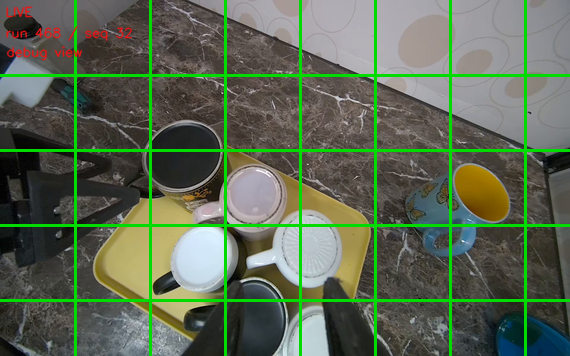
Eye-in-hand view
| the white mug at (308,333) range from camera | 8.9 inches |
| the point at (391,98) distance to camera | 19.7 inches |
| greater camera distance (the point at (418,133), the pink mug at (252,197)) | the point at (418,133) |
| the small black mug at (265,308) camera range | 8.7 inches |
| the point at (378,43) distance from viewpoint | 19.1 inches |
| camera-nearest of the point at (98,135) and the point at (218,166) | the point at (218,166) |
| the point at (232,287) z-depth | 3.3 inches |
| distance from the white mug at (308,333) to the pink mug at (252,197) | 6.2 inches |
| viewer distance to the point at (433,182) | 12.9 inches |
